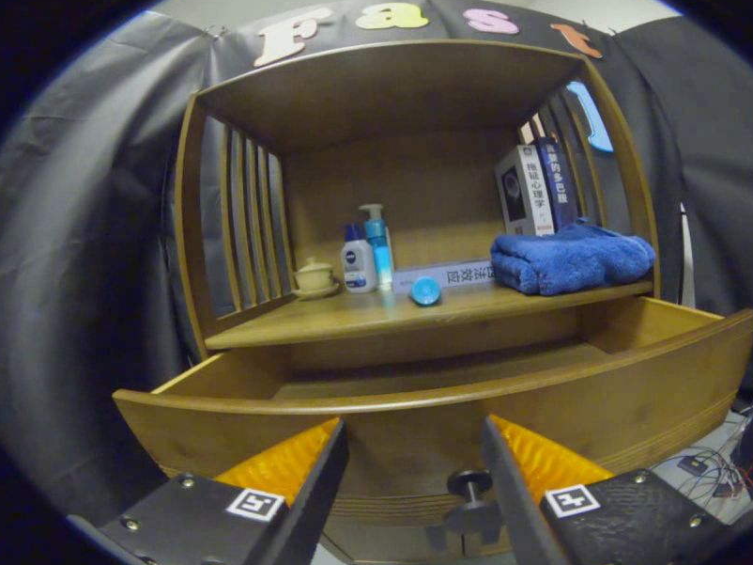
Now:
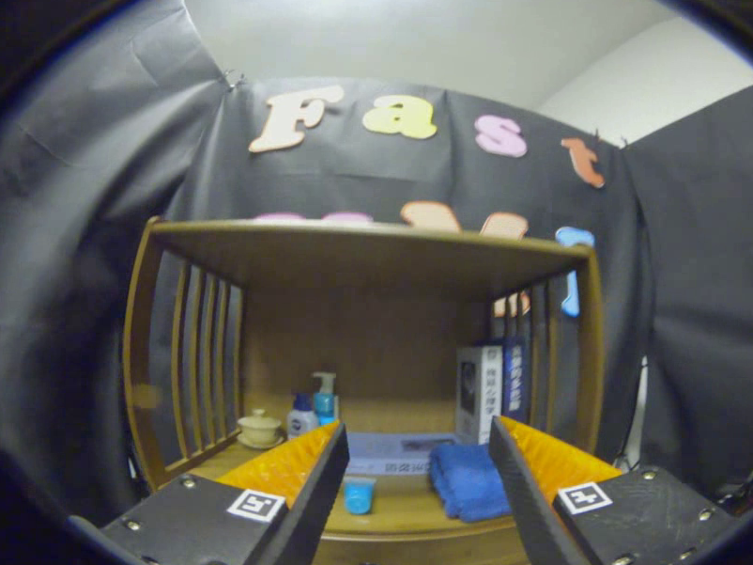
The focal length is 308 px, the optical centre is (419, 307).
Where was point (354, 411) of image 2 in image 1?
[405, 241]
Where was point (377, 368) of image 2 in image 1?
[422, 201]
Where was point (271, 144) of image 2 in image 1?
[275, 56]
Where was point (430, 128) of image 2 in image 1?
[422, 20]
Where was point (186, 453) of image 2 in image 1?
[237, 297]
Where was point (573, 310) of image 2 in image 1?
[603, 146]
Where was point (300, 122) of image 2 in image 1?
[298, 36]
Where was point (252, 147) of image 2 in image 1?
[256, 63]
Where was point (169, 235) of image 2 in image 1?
[212, 95]
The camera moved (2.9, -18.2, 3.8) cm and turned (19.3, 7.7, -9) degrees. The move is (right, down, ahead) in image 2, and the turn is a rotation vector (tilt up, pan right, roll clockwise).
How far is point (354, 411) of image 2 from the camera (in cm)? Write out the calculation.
In image 1: (405, 241)
Lens distortion: too large to triangulate
Depth by eye ≈ 57.6 cm
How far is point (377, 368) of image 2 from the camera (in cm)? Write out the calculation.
In image 1: (422, 201)
Lens distortion: too large to triangulate
Depth by eye ≈ 60.0 cm
